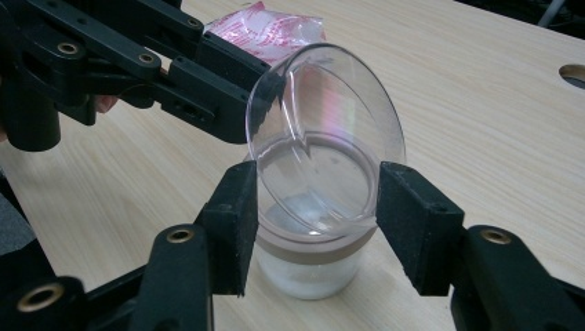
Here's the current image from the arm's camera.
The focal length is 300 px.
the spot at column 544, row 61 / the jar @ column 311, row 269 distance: 16 inches
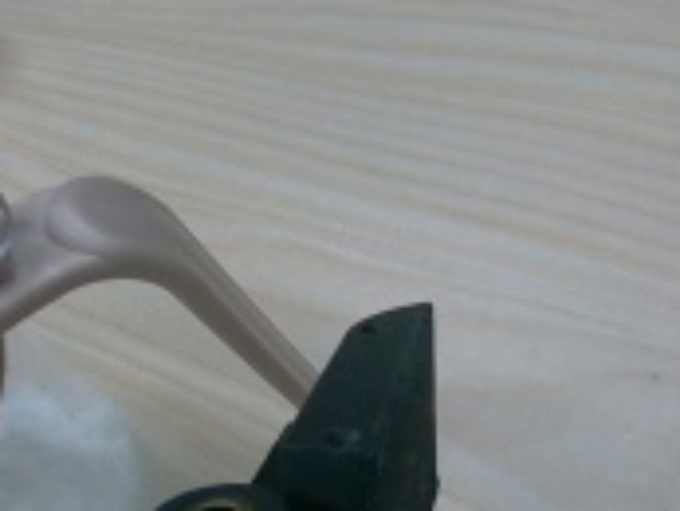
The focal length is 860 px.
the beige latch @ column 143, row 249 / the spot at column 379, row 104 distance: 6 inches
